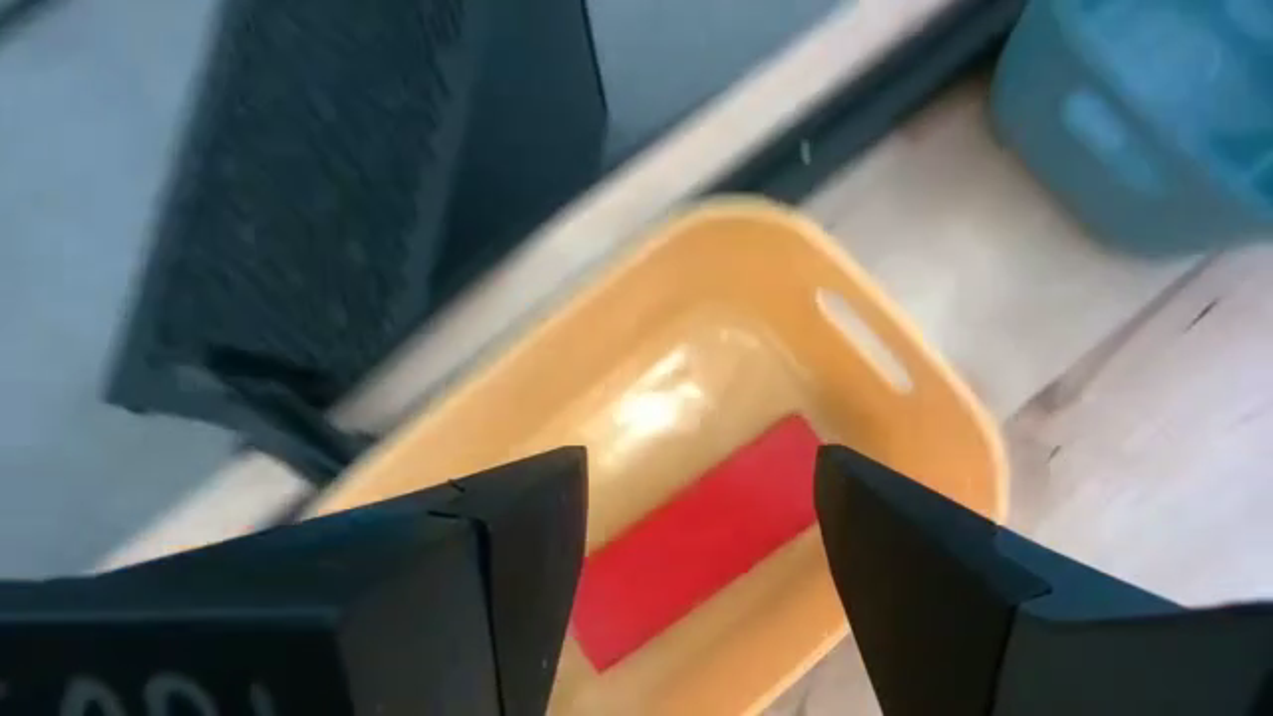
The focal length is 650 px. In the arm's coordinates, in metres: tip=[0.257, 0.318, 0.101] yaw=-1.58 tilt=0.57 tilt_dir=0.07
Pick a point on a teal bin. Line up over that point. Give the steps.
Teal bin: at (1134, 78)
Spot straight below the gripper: (694, 491)
Error right in the image ≈ 0.109 m
Error up in the image ≈ 0.097 m
Image right, in the arm's axes = (cos(yaw), sin(yaw)) = (cos(-1.58), sin(-1.58)) = (-0.009, -1.000)
Image up, in the arm's axes = (-sin(yaw), cos(yaw)) = (1.000, -0.009)
Move = error right × image right + error up × image up = 0.109 × (-0.009, -1.000) + 0.097 × (1.000, -0.009) = (0.096, -0.110) m
New position = tip + move = (0.257, 0.318) + (0.096, -0.110) = (0.353, 0.208) m
Distance to move = √(0.096² + (-0.110)²) = 0.146 m
Lined up before the move (within 0.02 m)? 0.146 ≥ 0.02, so no
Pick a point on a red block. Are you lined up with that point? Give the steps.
Red block: at (740, 514)
Spot straight below the gripper: (694, 491)
Error right in the image ≈ 0.013 m
Error up in the image ≈ -0.007 m
Image right, in the arm's axes = (cos(yaw), sin(yaw)) = (cos(-1.58), sin(-1.58)) = (-0.009, -1.000)
Image up, in the arm's axes = (-sin(yaw), cos(yaw)) = (1.000, -0.009)
Move = error right × image right + error up × image up = 0.013 × (-0.009, -1.000) + (-0.007) × (1.000, -0.009) = (-0.007, -0.013) m
New position = tip + move = (0.257, 0.318) + (-0.007, -0.013) = (0.250, 0.305) m
Distance to move = √((-0.007)² + (-0.013)²) = 0.015 m
Lined up (within 0.02 m)? 0.015 < 0.02, so yes
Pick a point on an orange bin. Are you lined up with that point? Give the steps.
Orange bin: at (736, 329)
Spot straight below the gripper: (694, 491)
Error right in the image ≈ 0.015 m
Error up in the image ≈ 0.051 m
Image right, in the arm's axes = (cos(yaw), sin(yaw)) = (cos(-1.58), sin(-1.58)) = (-0.009, -1.000)
Image up, in the arm's axes = (-sin(yaw), cos(yaw)) = (1.000, -0.009)
Move = error right × image right + error up × image up = 0.015 × (-0.009, -1.000) + 0.051 × (1.000, -0.009) = (0.051, -0.015) m
New position = tip + move = (0.257, 0.318) + (0.051, -0.015) = (0.308, 0.303) m
Distance to move = √(0.051² + (-0.015)²) = 0.053 m
Lined up (within 0.02 m)? 0.053 ≥ 0.02, so no
